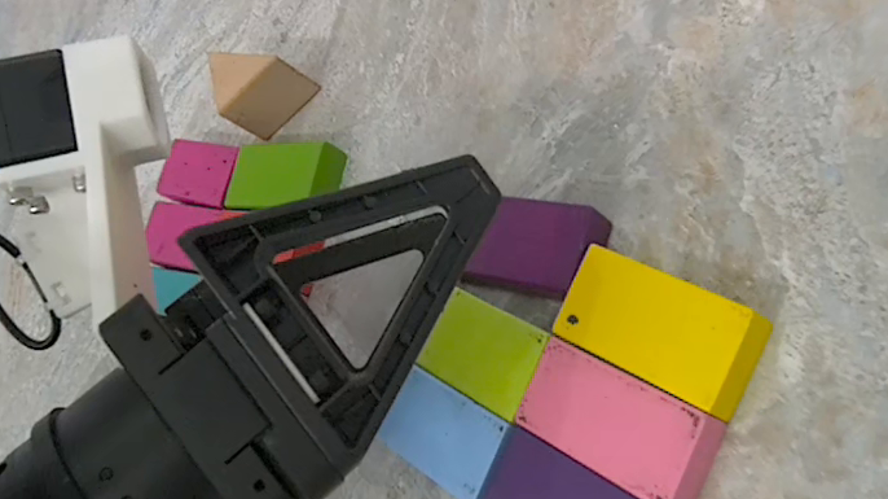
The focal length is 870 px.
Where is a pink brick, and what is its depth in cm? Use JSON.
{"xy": [621, 425], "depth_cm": 25.9}
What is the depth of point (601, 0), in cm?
32.8
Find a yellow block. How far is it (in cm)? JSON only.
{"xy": [649, 323], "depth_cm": 26.2}
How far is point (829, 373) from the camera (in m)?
0.243
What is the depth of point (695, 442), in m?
0.244
